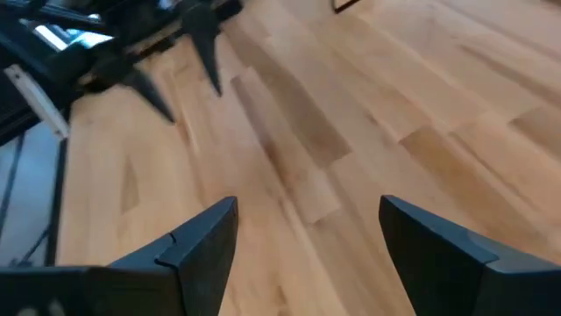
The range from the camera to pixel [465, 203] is 25.1 centimeters.
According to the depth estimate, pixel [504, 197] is 24.3 centimeters from the camera.
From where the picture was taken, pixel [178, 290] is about 5.9 centimeters away.
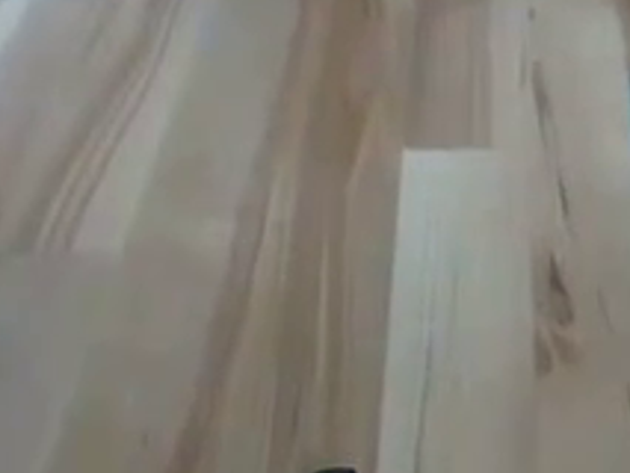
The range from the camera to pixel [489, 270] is 30.4 centimeters.
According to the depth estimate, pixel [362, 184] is 34.2 centimeters from the camera.
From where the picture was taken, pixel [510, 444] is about 25.3 centimeters away.
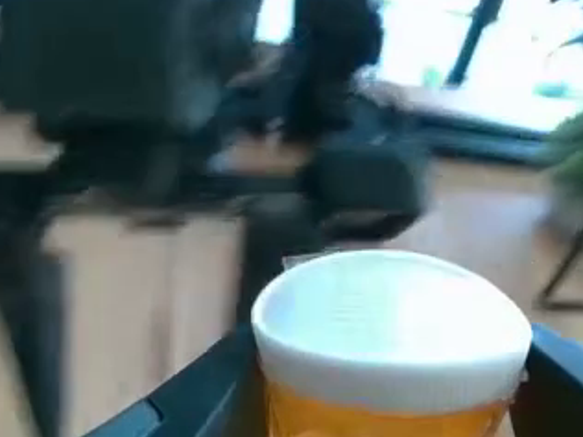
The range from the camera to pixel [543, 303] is 47.6 centimeters.
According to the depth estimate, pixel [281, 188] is 20.8 centimeters from the camera.
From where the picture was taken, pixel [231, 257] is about 45.1 centimeters away.
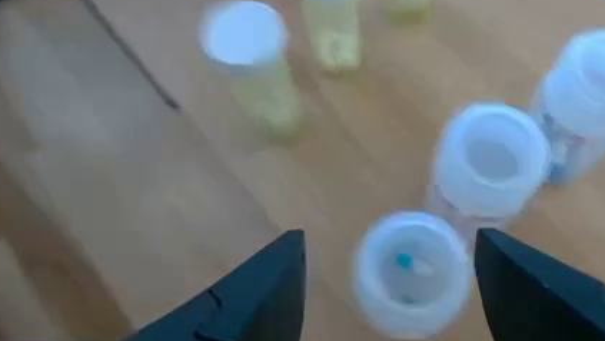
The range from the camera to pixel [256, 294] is 7.4 centimeters.
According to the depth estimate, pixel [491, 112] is 13.4 centimeters from the camera.
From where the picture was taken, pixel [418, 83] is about 21.0 centimeters away.
